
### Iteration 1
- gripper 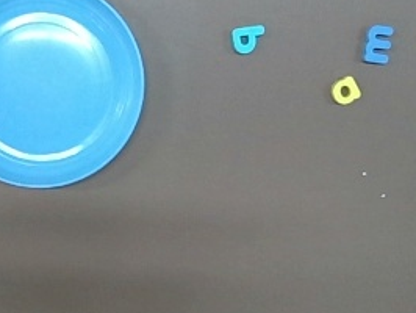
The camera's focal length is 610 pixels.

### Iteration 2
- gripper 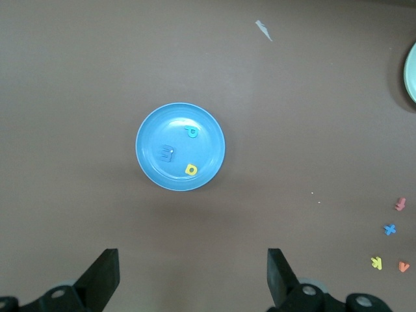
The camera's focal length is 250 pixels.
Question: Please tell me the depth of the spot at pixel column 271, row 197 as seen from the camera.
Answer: 24.1 in

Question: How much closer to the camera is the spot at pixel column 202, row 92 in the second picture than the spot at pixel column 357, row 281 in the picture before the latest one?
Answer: 3.7 in

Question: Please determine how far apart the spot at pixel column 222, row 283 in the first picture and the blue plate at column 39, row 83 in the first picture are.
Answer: 10.8 in

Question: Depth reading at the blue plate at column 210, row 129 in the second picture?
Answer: 22.5 in

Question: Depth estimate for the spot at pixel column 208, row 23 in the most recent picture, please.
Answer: 21.4 in

